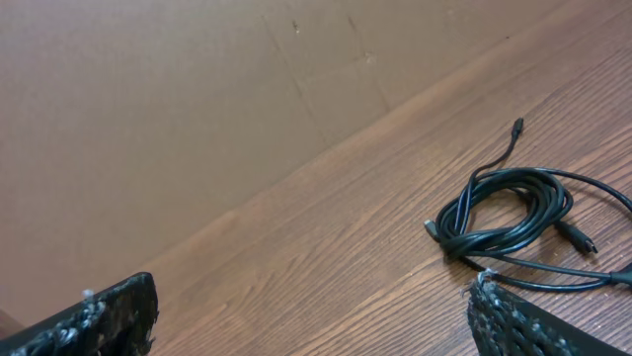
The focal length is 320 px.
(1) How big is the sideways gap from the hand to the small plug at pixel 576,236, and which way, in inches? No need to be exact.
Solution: Close to 8 inches to the right.
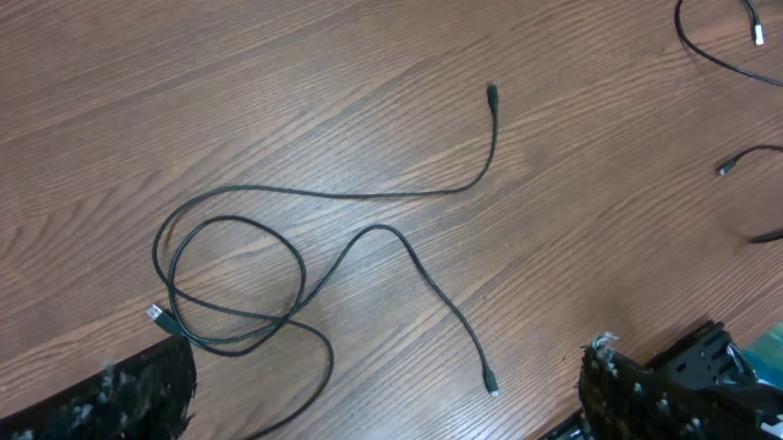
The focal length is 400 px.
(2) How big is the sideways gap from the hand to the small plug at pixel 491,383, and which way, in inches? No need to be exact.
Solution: Close to 5 inches to the right.
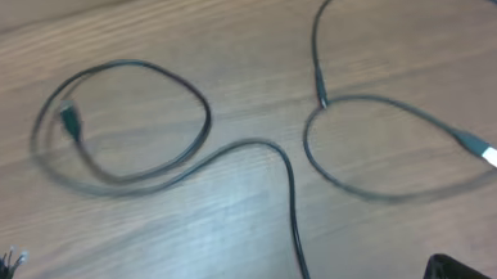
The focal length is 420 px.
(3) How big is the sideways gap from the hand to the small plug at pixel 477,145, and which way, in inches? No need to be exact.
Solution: Close to 10 inches to the right.
